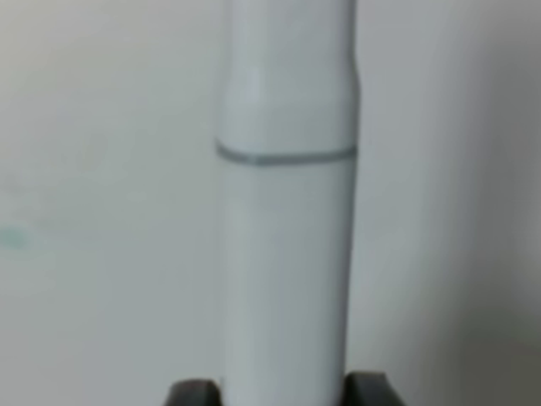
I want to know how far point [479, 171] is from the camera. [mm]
It's 210 mm away.
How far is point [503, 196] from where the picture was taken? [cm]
21.1 cm from the camera.
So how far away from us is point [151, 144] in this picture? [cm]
20.9 cm or so.
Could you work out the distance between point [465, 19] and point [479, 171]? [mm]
My estimate is 36 mm.
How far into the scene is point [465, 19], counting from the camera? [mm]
Estimated at 201 mm.
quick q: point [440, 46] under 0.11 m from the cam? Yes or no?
No
